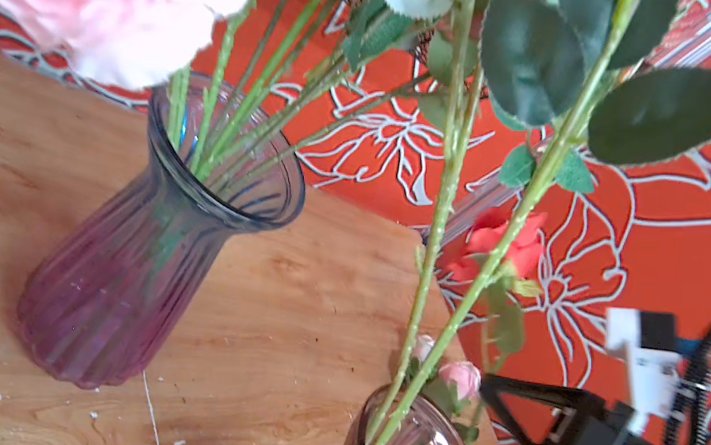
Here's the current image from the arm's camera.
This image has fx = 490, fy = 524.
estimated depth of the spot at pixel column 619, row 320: 38.8 centimeters
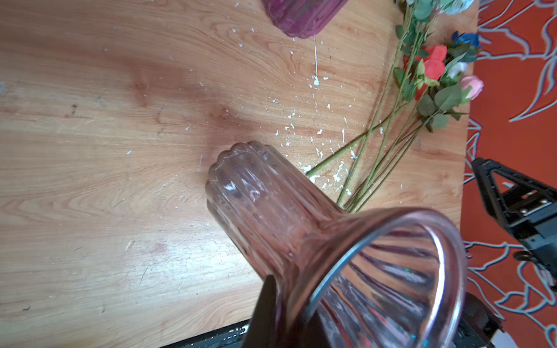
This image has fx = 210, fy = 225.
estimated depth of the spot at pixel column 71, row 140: 21.6 centimeters
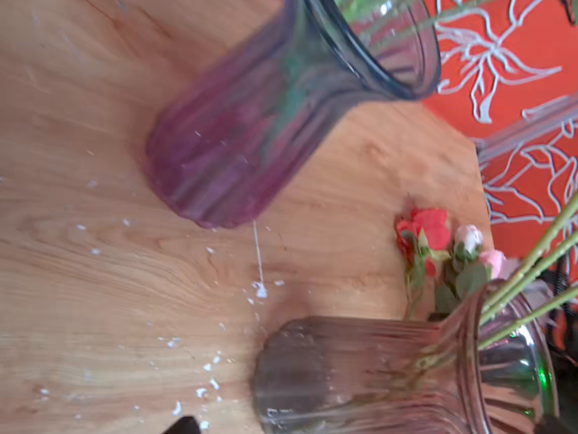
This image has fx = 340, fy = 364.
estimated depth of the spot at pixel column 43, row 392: 23.9 centimeters
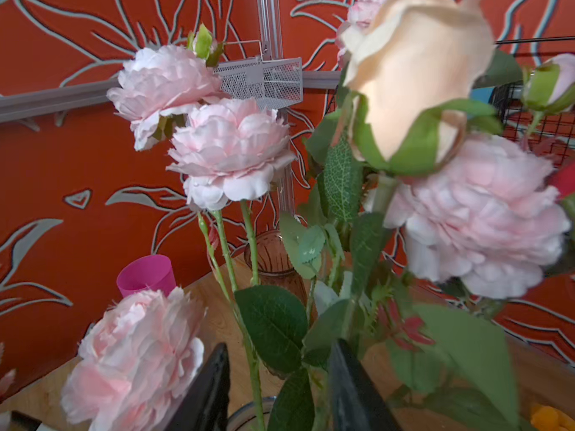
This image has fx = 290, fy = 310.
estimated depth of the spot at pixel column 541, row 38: 34.7 centimeters
